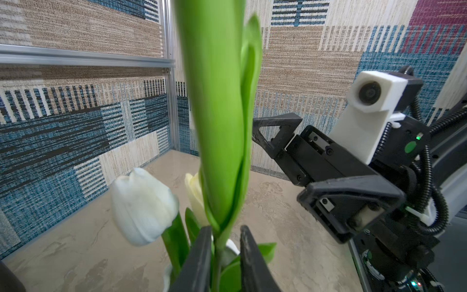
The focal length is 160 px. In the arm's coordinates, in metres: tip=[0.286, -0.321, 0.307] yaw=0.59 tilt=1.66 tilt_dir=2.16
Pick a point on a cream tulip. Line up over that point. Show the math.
Cream tulip: at (145, 203)
Where the gripper would land: (222, 235)
Offset right in the picture: about -0.046 m
Offset up in the picture: about 0.009 m
Picture right, in the arm's axes = (cos(yaw), sin(yaw)) = (cos(0.59), sin(0.59)) = (0.831, 0.556)
Picture up, in the arm's axes = (-sin(yaw), cos(yaw)) = (-0.556, 0.831)
Move = offset right * picture right + offset up * picture up = -0.046 * (0.831, 0.556) + 0.009 * (-0.556, 0.831) = (-0.043, -0.018) m
Goal = tip + move = (0.286, -0.321) + (-0.043, -0.018) = (0.243, -0.339) m
Length of the move = sqrt((-0.043)^2 + (-0.018)^2) = 0.047 m
Lined up already (within 0.02 m)? 0.047 >= 0.02, so no
